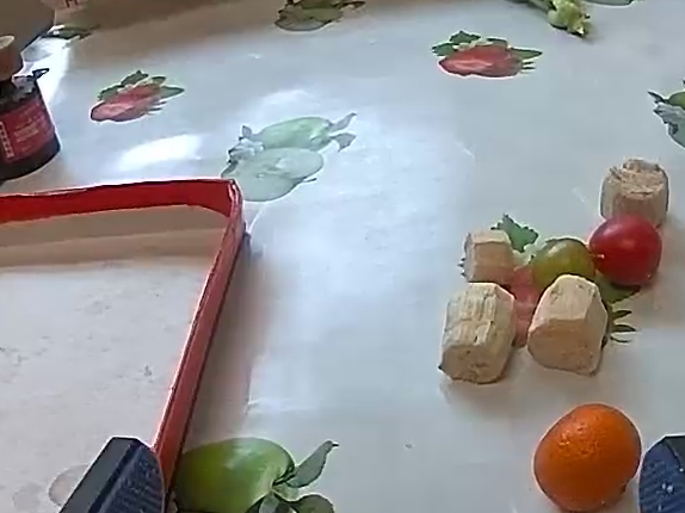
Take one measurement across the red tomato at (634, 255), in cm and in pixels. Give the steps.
Real size ≈ 3.2 cm
Edge pixels: (602, 223), (653, 274)
Size in the image = √((653 - 602)² + (274 - 223)²) = 72 px
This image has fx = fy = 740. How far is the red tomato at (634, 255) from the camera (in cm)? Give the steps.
Depth = focal length · real size / size in the image = 740 · 3.2 / 72 = 32.9 cm
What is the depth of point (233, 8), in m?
0.673
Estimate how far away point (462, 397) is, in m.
0.281
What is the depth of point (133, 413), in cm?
28.4
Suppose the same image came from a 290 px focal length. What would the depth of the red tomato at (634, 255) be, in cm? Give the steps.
Depth = focal length · real size / size in the image = 290 · 3.2 / 72 = 12.9 cm
